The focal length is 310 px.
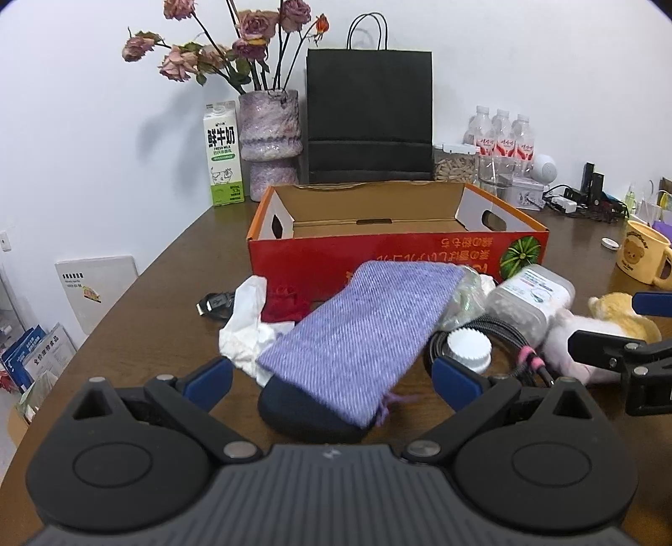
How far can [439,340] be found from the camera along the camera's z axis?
23.6 cm

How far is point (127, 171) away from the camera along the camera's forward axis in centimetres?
71.2

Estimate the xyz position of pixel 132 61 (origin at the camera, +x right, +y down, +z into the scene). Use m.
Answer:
(-0.408, -0.446, 0.418)

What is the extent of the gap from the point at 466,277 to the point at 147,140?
0.836 metres

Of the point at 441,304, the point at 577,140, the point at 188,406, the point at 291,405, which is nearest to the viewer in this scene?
the point at 188,406

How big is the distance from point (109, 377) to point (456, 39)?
2.950 feet

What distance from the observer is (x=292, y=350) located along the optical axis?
0.657ft

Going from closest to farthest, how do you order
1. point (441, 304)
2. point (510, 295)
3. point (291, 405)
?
point (291, 405), point (441, 304), point (510, 295)

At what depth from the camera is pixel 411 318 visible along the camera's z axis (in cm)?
20.3

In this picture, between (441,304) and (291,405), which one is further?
(441,304)

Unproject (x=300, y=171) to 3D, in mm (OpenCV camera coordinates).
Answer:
(-75, -248, 685)

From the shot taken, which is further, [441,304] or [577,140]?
[577,140]

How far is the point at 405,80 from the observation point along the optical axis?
523 millimetres

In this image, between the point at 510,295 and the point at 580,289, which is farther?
the point at 580,289

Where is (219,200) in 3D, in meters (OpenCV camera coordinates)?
(-0.255, -0.182, 0.659)

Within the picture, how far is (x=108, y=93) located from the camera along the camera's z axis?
0.591m

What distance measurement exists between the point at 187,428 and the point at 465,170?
0.698m

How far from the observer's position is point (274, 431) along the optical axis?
0.187 metres

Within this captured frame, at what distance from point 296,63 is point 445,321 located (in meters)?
0.663

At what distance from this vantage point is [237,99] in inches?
25.16

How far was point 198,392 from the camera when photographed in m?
0.108

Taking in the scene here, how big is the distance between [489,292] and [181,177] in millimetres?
772

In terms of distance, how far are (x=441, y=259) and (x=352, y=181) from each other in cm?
38.3
